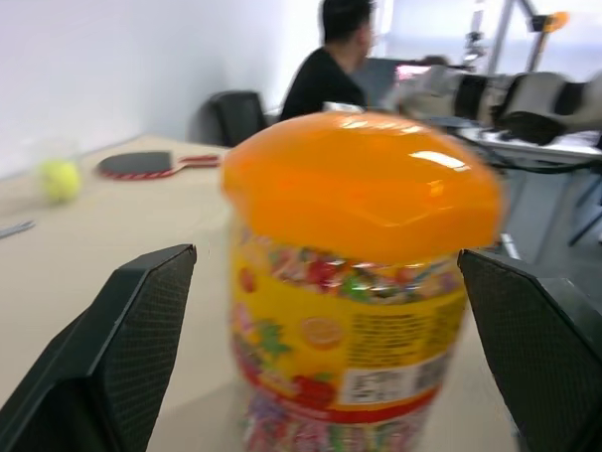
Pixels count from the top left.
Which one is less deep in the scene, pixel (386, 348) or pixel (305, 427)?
pixel (386, 348)
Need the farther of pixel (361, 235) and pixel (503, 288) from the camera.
pixel (361, 235)
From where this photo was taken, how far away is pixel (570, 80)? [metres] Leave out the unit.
0.391
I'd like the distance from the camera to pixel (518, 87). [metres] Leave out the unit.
0.402
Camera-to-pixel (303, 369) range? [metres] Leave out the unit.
0.164
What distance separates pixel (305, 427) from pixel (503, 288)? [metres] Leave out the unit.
0.136
